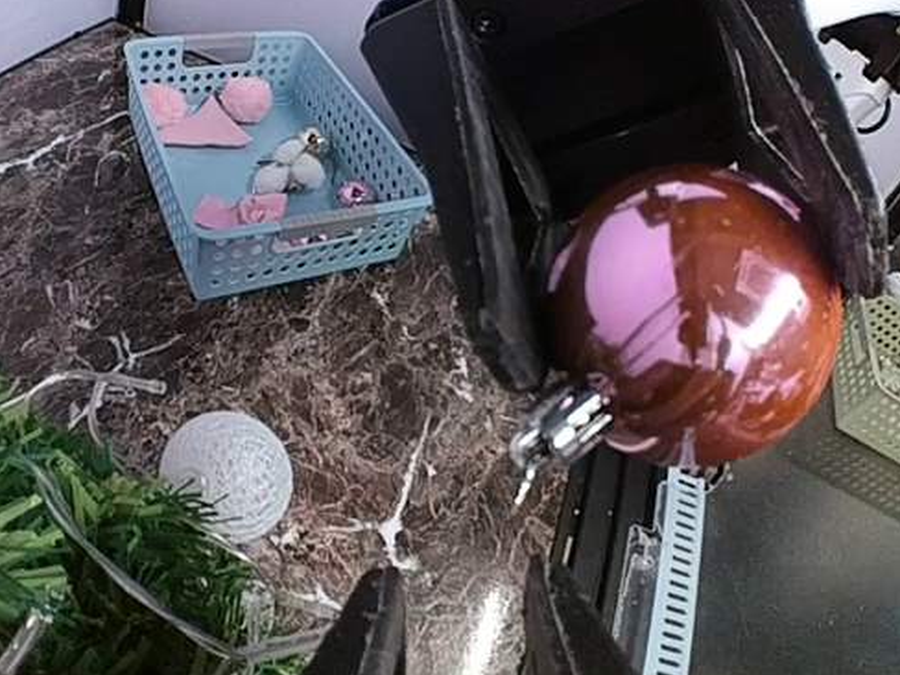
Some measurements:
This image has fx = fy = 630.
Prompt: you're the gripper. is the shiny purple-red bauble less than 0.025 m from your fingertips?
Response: no

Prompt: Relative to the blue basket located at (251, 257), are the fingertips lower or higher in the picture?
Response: lower

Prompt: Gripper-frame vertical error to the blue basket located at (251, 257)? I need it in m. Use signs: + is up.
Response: -0.099

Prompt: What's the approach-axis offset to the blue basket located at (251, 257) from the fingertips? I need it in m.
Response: 0.352

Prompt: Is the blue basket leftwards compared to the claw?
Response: yes

